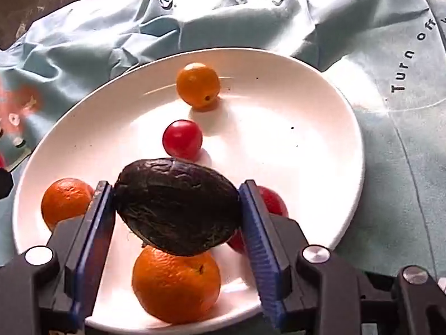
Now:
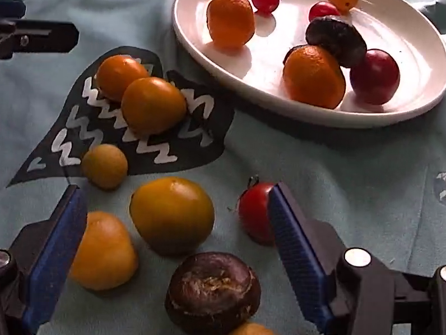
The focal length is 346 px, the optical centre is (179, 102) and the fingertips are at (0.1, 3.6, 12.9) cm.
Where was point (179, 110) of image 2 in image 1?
out of view
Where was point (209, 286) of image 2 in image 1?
out of view
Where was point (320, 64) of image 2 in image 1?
[170, 278]
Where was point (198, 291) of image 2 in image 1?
out of view
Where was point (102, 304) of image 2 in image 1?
out of view
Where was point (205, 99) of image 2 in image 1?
[75, 334]
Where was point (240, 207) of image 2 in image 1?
out of view
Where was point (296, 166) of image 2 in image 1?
out of view
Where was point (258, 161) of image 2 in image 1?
out of view
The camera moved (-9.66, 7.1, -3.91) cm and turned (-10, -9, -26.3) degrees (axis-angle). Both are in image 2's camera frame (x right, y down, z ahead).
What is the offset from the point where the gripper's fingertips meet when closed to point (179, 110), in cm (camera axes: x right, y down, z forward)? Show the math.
Match in image 1: out of view, so can't triangulate
Estimated depth ≈ 22.3 cm
Right of the camera = (x − centre x) × depth ÷ focal length = (179 − 179) × 22.3 ÷ 346 = 0.0 cm
Down from the camera = (y − centre y) × depth ÷ focal length = (110 − 102) × 22.3 ÷ 346 = 0.5 cm
Offset = (right, down, depth) − fingertips = (0.0, 0.5, 22.3) − (0.1, 3.6, 12.9) = (-0.1, -3.1, 9.4) cm
If I closed now, would that point be between the fingertips? no
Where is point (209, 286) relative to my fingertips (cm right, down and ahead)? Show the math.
Match in image 1: out of view, so can't triangulate
Estimated depth ≈ 13.1 cm
Right of the camera ≈ 1.3 cm
Down from the camera ≈ 7.8 cm
Offset = (right, down, depth) − fingertips = (1.3, 7.8, 13.1) − (0.1, 3.6, 12.9) = (1.2, 4.2, 0.2) cm
If I closed now, would that point be between the fingertips? no
